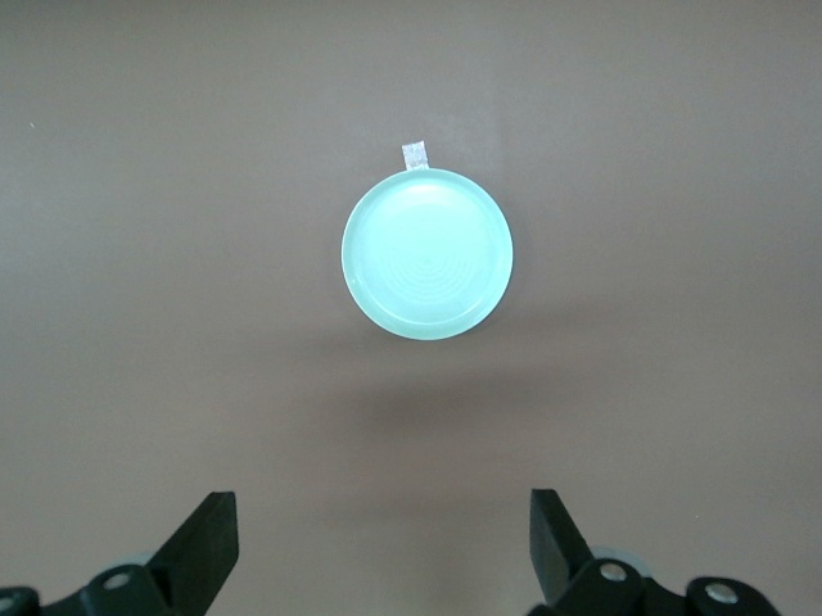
Question: Compute the displacement from the fingertips to the small white tag in the end-effector frame.
Answer: Expressed in the hand's own frame, the displacement to the small white tag is 1 centimetre right, 20 centimetres up and 38 centimetres forward.

